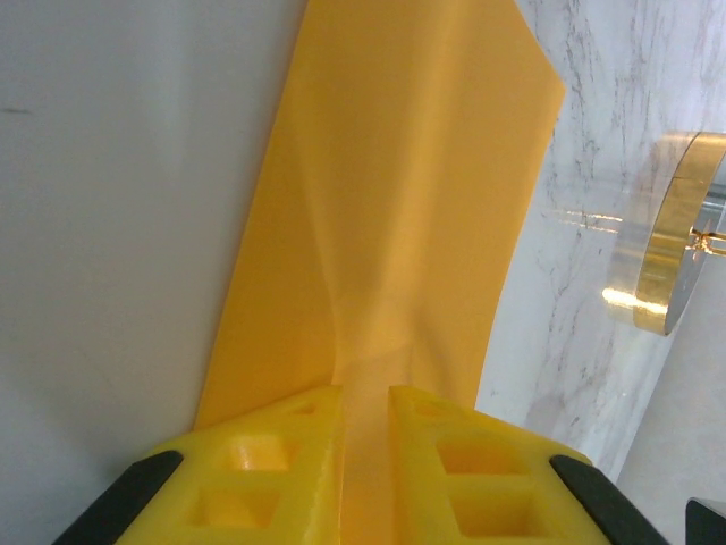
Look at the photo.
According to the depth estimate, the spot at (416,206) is 9.7 centimetres from the camera.
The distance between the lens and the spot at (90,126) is 4.9 centimetres.
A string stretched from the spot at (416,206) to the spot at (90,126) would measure 6.4 centimetres.
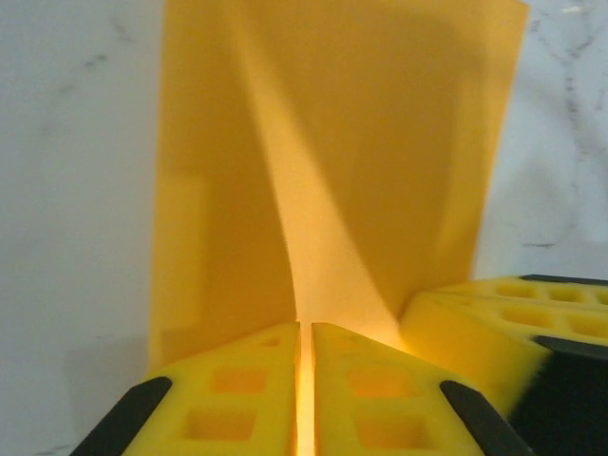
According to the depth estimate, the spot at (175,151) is 7.3 centimetres from the camera.
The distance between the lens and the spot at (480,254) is 11.7 centimetres.
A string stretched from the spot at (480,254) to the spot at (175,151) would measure 9.5 centimetres.
